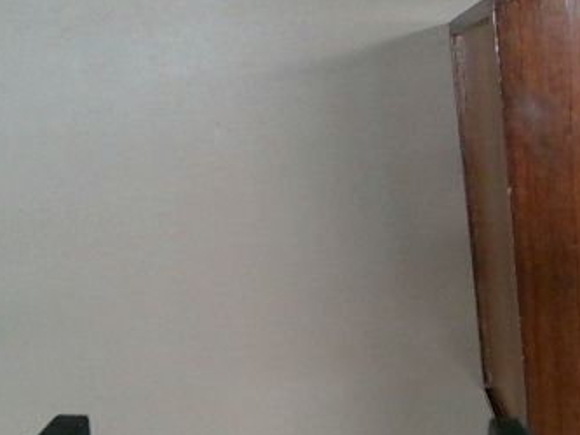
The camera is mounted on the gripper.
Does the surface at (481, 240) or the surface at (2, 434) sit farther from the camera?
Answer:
Looks like the surface at (2, 434).
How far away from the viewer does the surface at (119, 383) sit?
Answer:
The camera is 68.0 cm from the surface at (119, 383).
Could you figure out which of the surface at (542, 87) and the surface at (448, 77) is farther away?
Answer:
That's the surface at (448, 77).
